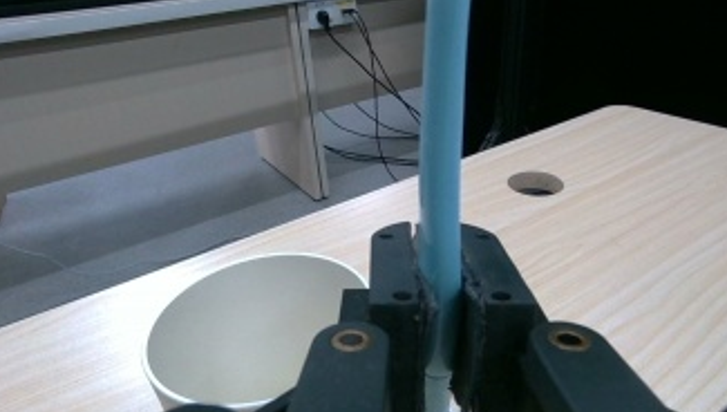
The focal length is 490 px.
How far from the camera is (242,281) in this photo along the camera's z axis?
190 millimetres

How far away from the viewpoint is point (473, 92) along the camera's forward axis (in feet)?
4.83

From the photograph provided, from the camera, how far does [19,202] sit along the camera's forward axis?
6.735 feet

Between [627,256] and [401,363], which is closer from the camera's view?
[401,363]

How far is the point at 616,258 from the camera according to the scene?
32.2 centimetres

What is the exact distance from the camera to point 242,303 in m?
0.19

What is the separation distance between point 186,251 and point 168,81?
0.54 metres

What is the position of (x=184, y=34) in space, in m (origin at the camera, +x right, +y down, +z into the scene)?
(-0.488, -0.468, 1.381)

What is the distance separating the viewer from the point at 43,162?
1.35m

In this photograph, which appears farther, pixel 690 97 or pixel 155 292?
pixel 690 97

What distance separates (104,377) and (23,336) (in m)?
0.08

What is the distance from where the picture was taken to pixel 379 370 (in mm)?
64

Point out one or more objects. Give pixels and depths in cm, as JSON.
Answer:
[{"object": "light blue stick", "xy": [444, 106], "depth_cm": 7.4}]

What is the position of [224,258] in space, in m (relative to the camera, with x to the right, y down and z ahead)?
(-0.104, 0.040, 0.373)

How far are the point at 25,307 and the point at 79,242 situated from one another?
0.33m

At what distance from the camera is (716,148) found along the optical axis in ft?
1.50

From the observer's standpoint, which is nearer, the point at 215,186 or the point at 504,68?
the point at 504,68

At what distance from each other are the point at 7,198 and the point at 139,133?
1071 millimetres
